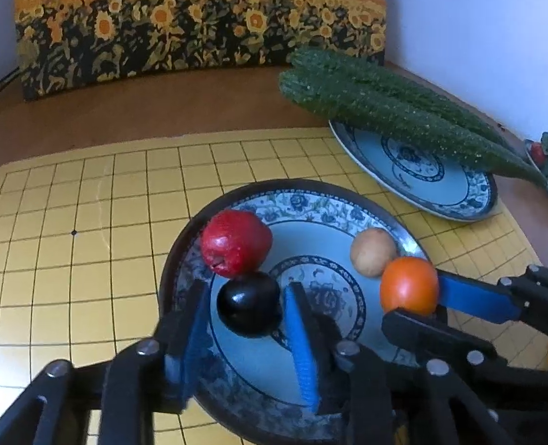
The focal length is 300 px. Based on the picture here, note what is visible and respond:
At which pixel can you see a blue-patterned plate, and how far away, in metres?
(321,211), 0.183 metres

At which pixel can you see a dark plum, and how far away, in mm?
(250, 310), 115 mm

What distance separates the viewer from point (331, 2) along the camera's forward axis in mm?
318

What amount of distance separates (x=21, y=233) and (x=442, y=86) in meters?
0.608

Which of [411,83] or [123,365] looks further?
[411,83]

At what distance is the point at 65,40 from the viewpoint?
21.5 centimetres

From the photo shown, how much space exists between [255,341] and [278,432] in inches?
1.73

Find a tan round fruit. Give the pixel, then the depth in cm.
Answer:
(373, 251), 14.9 cm

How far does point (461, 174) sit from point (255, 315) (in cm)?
24.5

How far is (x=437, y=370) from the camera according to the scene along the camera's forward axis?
0.221 feet

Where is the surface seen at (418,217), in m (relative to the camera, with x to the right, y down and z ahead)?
(0.109, -0.003, 0.209)

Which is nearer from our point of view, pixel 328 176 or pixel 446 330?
pixel 446 330

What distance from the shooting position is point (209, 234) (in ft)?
0.436

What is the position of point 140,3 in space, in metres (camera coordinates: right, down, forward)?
(-0.133, -0.229, 0.232)

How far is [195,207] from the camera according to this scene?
0.579ft

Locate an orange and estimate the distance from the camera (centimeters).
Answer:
(410,286), 12.4 centimeters

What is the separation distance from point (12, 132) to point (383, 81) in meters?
0.348

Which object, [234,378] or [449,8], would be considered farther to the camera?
[449,8]

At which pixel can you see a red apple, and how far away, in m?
(236, 243), 0.130 m

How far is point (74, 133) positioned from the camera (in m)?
0.206

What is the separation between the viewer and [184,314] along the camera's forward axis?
0.094m

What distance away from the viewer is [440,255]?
0.190 meters
